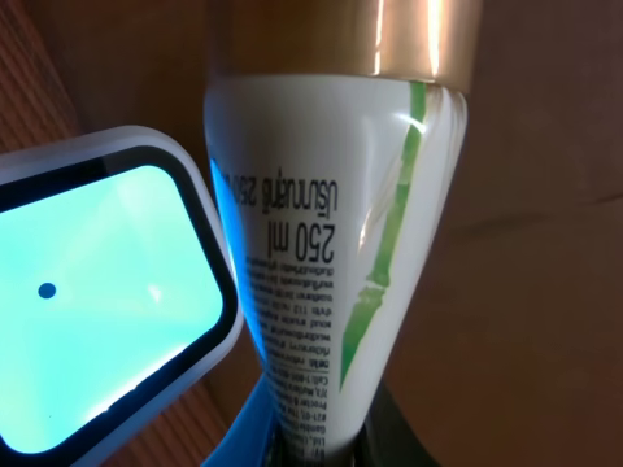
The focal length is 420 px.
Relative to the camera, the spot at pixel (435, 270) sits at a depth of 21 centimeters.
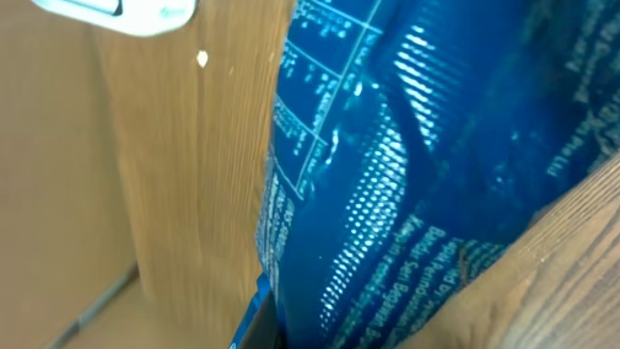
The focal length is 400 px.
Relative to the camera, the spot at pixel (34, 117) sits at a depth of 48 centimeters.
